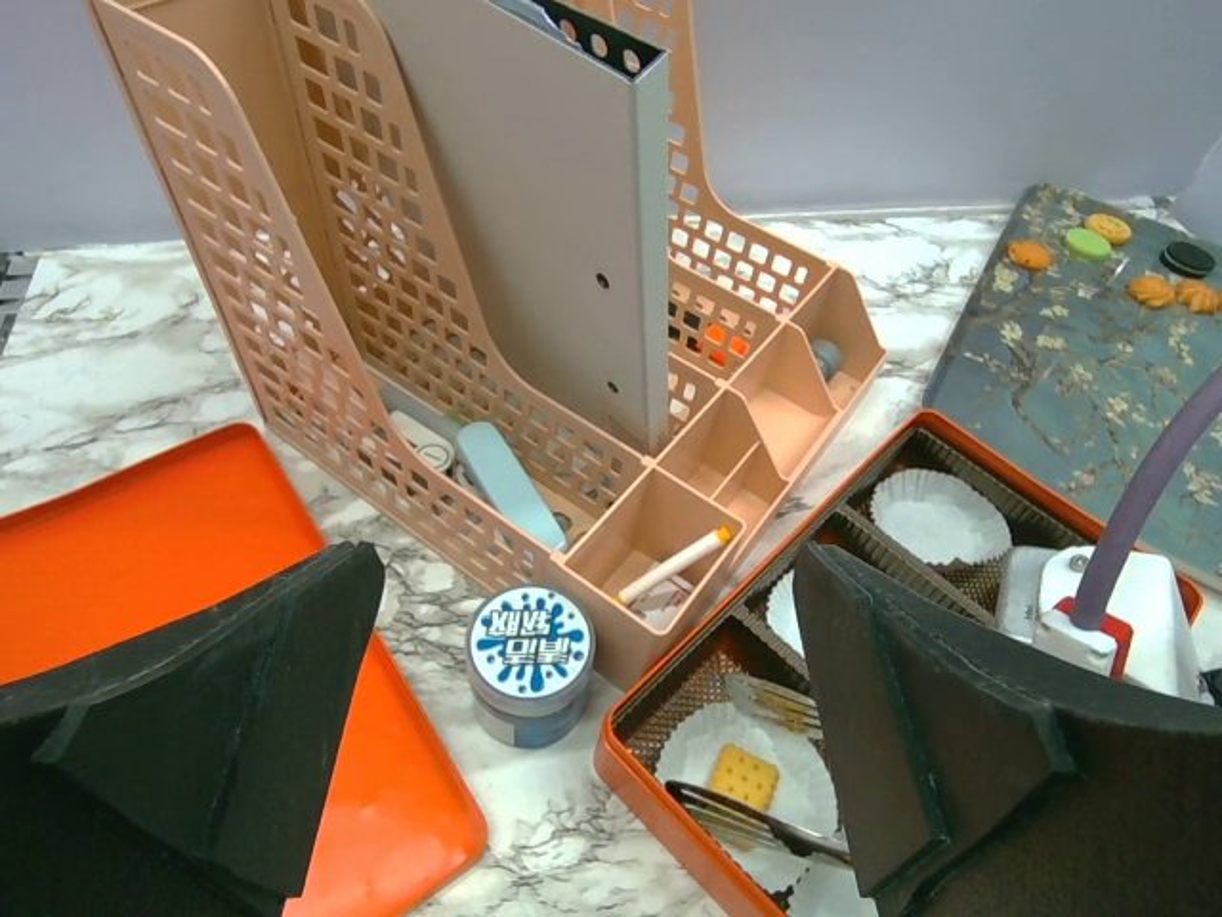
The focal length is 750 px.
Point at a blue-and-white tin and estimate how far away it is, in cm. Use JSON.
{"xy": [531, 650], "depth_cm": 36.6}
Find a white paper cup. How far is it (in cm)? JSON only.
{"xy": [688, 751], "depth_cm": 40.1}
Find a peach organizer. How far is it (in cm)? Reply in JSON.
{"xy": [382, 287], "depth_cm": 46.6}
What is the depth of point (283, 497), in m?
0.48
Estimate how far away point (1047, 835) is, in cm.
6.4
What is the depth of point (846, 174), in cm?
72.9
